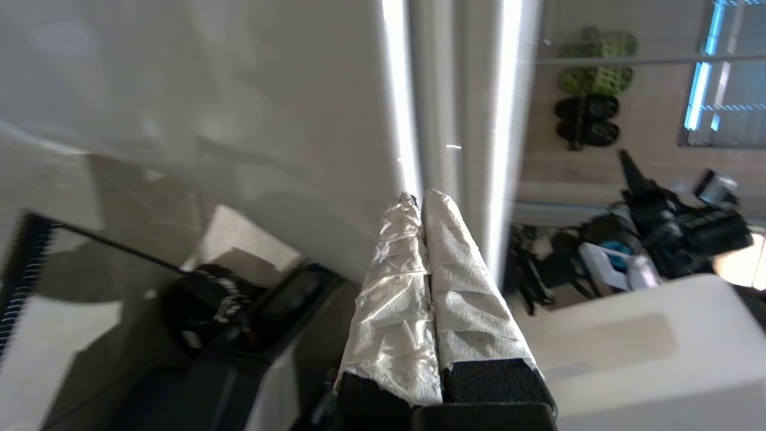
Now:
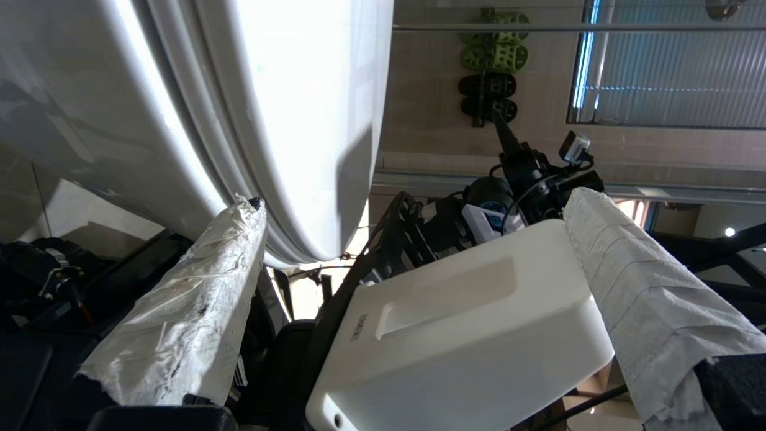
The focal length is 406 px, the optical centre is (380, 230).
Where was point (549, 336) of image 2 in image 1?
[728, 408]
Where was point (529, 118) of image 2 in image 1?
[633, 141]
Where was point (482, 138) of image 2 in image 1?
[579, 162]
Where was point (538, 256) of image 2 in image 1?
[700, 315]
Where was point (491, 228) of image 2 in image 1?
[612, 269]
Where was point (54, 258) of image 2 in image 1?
[224, 287]
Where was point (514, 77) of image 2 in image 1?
[617, 98]
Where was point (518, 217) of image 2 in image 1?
[643, 258]
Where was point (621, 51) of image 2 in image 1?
[747, 69]
